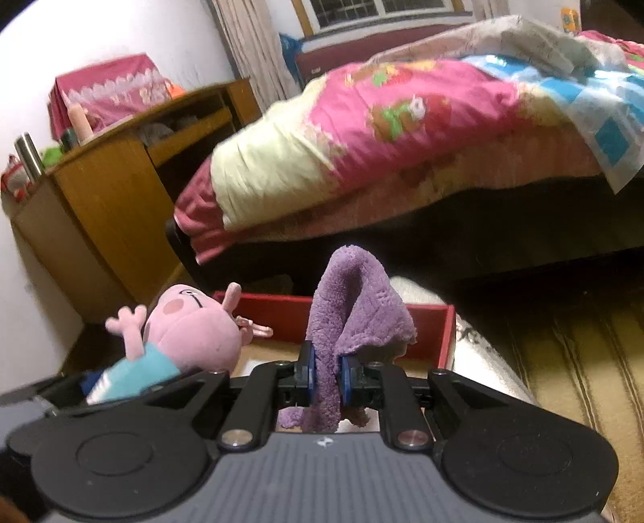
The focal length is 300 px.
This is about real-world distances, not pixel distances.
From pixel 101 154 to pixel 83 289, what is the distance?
0.435m

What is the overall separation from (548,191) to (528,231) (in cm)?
7.6

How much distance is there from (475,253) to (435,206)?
0.360 feet

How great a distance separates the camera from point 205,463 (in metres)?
0.046

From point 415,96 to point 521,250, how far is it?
0.955 ft

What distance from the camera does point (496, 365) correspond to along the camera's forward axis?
249mm

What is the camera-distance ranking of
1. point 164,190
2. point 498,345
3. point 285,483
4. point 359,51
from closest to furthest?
point 285,483, point 498,345, point 164,190, point 359,51

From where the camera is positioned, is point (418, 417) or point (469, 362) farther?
point (469, 362)

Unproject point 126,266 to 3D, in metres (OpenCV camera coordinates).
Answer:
(-0.558, -0.039, 0.714)

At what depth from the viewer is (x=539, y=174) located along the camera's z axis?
328 mm

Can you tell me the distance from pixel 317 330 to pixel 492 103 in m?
0.354

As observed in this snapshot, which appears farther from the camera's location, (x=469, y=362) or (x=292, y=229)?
(x=292, y=229)

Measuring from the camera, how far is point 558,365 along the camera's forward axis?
17.34 inches

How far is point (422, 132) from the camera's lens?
315mm

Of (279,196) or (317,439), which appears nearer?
(317,439)

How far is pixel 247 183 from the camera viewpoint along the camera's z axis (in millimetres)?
391

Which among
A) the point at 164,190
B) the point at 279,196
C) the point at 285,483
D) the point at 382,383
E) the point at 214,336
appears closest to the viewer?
the point at 285,483

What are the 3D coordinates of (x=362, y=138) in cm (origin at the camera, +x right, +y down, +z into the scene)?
(4.5, -17.3, 33.7)

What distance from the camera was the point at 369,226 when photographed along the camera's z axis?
424mm

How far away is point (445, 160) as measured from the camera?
347mm

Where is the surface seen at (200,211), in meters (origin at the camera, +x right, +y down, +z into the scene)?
(-0.203, -0.112, 0.453)

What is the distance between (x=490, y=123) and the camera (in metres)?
0.290

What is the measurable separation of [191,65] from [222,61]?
1.742ft
